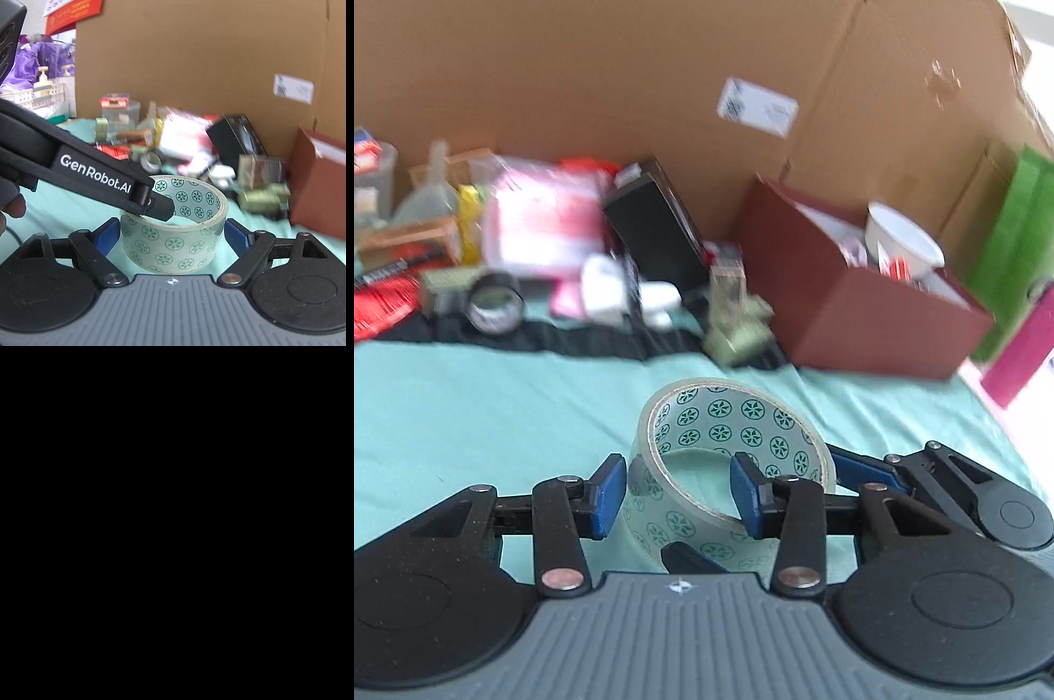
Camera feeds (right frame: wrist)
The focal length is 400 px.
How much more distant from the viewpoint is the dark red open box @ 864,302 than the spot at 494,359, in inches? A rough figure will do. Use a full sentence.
Behind the spot at 494,359, at a greater camera distance, sits the dark red open box @ 864,302, by 3 inches.

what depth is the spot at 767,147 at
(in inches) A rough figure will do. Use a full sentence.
As far as I can tell, the spot at 767,147 is 15 inches from the camera.

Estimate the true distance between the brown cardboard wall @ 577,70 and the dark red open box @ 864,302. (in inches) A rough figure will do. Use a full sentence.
In the real scene, the brown cardboard wall @ 577,70 and the dark red open box @ 864,302 are separated by 12 inches, point to point.

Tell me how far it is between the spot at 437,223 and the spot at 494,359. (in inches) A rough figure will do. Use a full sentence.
The actual distance between the spot at 437,223 and the spot at 494,359 is close to 4 inches.

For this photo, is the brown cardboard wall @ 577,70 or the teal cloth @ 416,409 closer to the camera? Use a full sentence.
Between the brown cardboard wall @ 577,70 and the teal cloth @ 416,409, the one closer to the camera is the teal cloth.

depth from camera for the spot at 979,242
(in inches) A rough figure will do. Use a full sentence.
The camera sees the spot at 979,242 at a depth of 24 inches.

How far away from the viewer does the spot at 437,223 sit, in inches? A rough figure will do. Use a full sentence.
Looking through the camera, the spot at 437,223 is about 9 inches away.

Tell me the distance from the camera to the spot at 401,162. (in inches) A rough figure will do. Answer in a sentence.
The camera's distance to the spot at 401,162 comes out to 10 inches.

